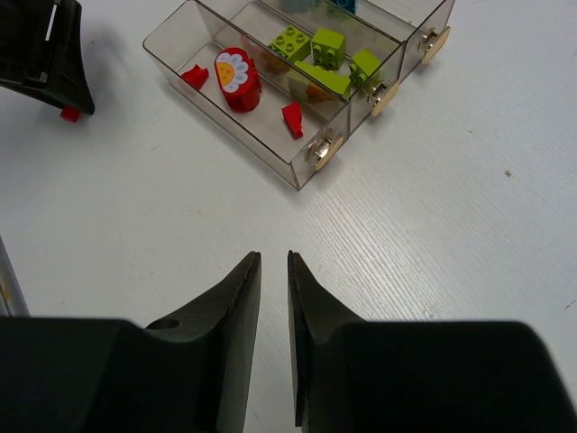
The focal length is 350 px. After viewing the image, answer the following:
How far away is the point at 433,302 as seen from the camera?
31.6 cm

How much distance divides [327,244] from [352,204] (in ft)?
0.155

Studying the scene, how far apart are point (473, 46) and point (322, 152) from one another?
0.733ft

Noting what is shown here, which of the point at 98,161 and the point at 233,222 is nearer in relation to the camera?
the point at 233,222

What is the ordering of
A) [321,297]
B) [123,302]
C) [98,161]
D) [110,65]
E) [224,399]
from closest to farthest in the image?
[224,399], [321,297], [123,302], [98,161], [110,65]

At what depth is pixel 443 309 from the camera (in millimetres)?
313

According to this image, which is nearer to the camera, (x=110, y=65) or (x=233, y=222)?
(x=233, y=222)

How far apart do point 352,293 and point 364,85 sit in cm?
18.9

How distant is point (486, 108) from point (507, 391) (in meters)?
0.400

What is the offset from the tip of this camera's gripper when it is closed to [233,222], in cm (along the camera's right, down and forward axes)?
(-5.1, -1.6, 21.7)

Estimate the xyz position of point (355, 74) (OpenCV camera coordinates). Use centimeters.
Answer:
(7.0, -15.5, 37.0)

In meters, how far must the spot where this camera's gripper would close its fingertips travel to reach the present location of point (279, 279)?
0.197

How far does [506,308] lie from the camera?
305 millimetres

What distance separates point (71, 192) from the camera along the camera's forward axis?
40.6cm

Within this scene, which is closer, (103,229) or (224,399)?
(224,399)

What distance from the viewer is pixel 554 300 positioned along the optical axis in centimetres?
30.2

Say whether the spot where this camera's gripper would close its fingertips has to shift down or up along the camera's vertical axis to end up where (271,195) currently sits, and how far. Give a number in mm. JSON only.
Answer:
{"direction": "up", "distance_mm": 44}

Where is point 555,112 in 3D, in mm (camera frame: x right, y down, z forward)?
(267, -109, 348)

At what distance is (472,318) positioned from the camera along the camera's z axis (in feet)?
1.008

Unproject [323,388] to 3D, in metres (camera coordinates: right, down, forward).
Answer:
(0.005, 0.023, 0.048)

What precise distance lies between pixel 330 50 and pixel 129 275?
31.7 cm

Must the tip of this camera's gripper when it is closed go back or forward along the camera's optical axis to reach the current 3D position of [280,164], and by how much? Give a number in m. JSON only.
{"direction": "forward", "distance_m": 0.179}

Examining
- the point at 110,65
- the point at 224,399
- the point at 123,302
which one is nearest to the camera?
the point at 224,399

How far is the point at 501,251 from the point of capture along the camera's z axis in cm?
31.9

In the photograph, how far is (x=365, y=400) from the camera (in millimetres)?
30

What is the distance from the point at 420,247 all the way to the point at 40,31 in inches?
16.49

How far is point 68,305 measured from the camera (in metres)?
0.367
